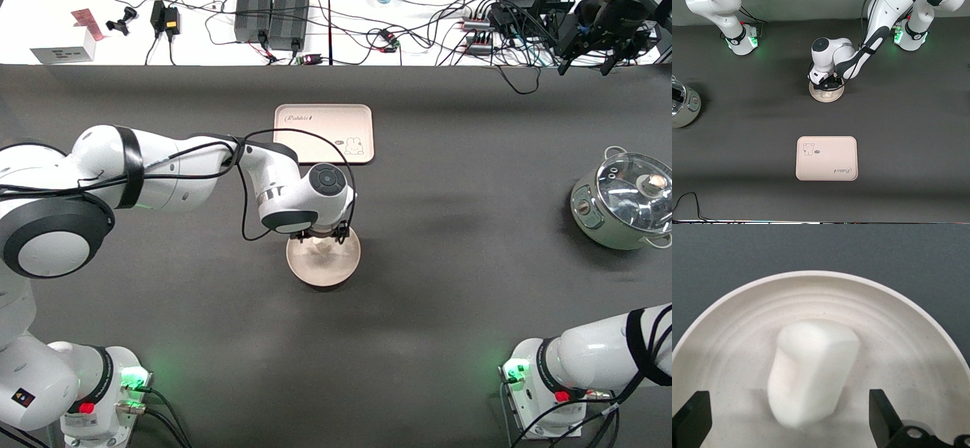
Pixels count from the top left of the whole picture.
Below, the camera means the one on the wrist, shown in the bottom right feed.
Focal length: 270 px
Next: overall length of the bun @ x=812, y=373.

About 72 millimeters

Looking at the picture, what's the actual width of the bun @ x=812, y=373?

About 50 millimeters

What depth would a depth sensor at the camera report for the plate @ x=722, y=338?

About 179 millimeters

